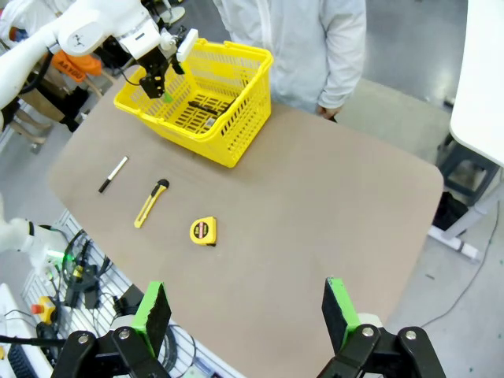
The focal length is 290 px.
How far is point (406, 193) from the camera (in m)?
0.56
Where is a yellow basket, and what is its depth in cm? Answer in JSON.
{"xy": [226, 78], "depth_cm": 71.6}
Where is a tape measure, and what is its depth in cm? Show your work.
Location: (203, 228)
Opposite edges: (203, 218), (203, 244)
Apparent size = 244 - 218 = 26 px
Actual size ≈ 5.8 cm
Depth = focal length × actual size / apparent size = 290 × 5.8 / 26 = 64.7 cm
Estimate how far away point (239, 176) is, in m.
0.68
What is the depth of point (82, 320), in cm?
79.3
